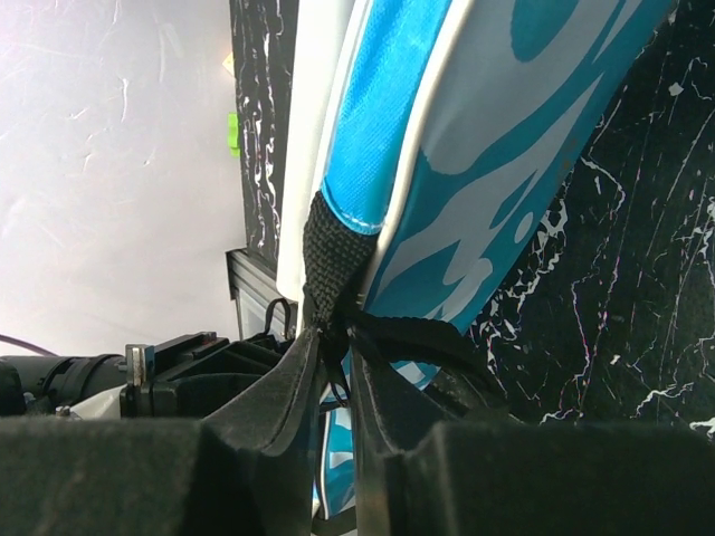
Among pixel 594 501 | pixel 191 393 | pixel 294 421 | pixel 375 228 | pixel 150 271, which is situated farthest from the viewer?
pixel 150 271

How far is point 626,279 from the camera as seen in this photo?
0.303 m

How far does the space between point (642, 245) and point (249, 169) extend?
1.860ft

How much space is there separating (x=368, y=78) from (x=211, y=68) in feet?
2.360

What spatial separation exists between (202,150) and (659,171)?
66.8 cm

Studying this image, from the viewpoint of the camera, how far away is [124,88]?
68.2 cm

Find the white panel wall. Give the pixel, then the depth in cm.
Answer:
[35, 145], 64.0 cm

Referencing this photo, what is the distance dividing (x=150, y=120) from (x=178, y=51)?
109mm

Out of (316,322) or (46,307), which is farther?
(46,307)

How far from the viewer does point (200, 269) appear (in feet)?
2.756

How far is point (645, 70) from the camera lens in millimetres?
271

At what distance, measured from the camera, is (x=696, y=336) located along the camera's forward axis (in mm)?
278

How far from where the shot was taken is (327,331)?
5.08 inches

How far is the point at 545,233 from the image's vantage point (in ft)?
1.125

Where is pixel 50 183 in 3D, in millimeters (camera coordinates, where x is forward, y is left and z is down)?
(665, 435, -119)

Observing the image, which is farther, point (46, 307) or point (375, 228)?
point (46, 307)

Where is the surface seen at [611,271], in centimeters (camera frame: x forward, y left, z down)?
(31.0, -16.1, 0.3)

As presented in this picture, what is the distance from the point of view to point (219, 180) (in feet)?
2.649
